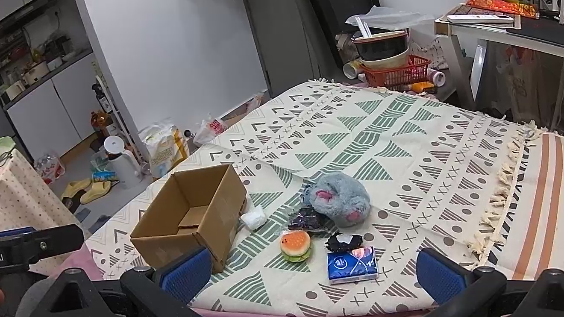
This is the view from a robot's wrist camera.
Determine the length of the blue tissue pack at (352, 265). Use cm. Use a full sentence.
Lengthwise, the blue tissue pack at (352, 265) comes in at around 7.2 cm.
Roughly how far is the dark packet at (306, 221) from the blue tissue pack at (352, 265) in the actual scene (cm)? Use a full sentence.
Going straight from the dark packet at (306, 221) to the blue tissue pack at (352, 265) covers 11.7 cm.
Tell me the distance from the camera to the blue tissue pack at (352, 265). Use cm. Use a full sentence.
The blue tissue pack at (352, 265) sits 45.0 cm from the camera.
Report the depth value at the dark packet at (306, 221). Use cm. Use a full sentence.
The distance between the lens and the dark packet at (306, 221) is 52.7 cm.
